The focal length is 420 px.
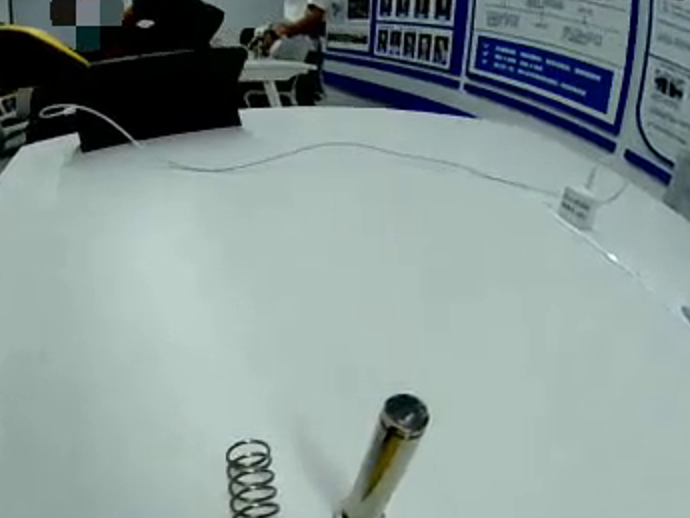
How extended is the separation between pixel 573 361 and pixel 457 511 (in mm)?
129

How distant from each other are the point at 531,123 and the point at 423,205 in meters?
2.349

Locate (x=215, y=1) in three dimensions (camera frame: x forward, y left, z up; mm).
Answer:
(3832, 1205, 2893)

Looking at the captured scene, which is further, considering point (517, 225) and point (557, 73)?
point (557, 73)

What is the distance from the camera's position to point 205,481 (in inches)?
4.82

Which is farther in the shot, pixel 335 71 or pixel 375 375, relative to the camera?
pixel 335 71

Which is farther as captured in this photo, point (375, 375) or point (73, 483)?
point (375, 375)

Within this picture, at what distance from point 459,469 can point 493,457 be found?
0.018 metres

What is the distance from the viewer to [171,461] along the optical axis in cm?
12.7

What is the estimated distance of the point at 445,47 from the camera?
2.746m

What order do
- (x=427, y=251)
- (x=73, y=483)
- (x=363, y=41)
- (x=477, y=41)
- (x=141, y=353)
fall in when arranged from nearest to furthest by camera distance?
1. (x=73, y=483)
2. (x=141, y=353)
3. (x=427, y=251)
4. (x=477, y=41)
5. (x=363, y=41)

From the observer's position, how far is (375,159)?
0.486 meters

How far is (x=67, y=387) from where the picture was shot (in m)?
0.146

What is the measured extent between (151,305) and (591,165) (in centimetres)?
95.8

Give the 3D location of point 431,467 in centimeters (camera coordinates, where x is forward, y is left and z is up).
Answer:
(14.2, -3.5, -7.5)

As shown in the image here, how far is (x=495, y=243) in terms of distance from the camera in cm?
32.8

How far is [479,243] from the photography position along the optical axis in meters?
0.320

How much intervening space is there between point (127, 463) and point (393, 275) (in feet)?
0.601

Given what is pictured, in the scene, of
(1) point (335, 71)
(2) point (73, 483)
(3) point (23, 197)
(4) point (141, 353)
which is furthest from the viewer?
(1) point (335, 71)

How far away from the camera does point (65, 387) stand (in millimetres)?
146

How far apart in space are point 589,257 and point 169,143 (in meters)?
0.489

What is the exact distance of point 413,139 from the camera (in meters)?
0.612

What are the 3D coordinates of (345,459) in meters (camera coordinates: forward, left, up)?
(0.140, -0.002, -0.071)
